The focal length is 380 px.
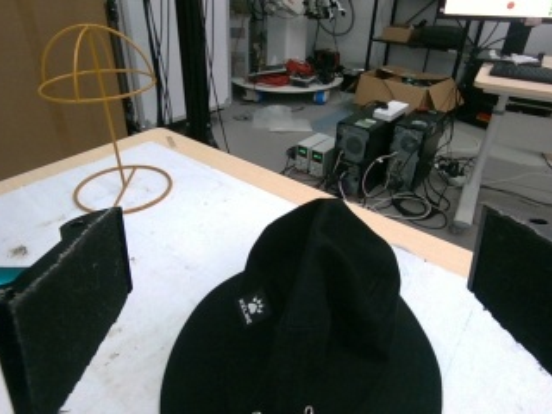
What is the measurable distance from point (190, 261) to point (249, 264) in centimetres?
14.6

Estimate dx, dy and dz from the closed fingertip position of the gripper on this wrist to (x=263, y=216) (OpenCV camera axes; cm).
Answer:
(-2.4, 0.8, 45.9)

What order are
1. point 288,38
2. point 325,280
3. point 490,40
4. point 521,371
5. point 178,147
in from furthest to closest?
point 288,38
point 490,40
point 178,147
point 521,371
point 325,280

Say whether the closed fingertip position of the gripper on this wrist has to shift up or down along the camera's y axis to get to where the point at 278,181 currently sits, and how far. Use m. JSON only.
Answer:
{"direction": "up", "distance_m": 0.052}

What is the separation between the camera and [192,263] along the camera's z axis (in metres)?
0.477

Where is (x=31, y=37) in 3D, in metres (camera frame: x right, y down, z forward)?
(-1.133, -0.789, 1.674)

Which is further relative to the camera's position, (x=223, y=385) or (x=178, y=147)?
(x=178, y=147)

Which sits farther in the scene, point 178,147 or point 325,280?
point 178,147

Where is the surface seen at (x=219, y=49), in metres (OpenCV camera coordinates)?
(-0.381, -1.068, 2.513)

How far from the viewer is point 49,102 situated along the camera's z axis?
1.837 meters

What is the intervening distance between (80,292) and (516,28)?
6.179ft

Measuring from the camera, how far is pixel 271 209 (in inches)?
23.11

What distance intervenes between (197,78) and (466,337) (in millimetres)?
1437

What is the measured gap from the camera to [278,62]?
3.223m

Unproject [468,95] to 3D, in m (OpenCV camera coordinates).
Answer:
(1.382, -0.802, 2.750)

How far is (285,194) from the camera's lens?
2.139ft

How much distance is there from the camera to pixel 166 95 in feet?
4.657

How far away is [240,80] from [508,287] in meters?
3.227

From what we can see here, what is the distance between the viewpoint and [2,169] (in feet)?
5.953

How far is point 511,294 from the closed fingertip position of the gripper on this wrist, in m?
0.057

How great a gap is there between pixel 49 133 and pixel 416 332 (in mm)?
2074

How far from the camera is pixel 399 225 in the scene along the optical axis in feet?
1.920

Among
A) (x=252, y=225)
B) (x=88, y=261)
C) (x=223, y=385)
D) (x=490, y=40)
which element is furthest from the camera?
(x=490, y=40)

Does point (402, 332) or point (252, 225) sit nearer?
point (402, 332)

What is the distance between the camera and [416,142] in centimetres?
176.3

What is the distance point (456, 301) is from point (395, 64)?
3.233 m

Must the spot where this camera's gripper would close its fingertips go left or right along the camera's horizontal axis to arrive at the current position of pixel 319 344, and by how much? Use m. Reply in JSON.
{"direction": "right", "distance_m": 0.027}
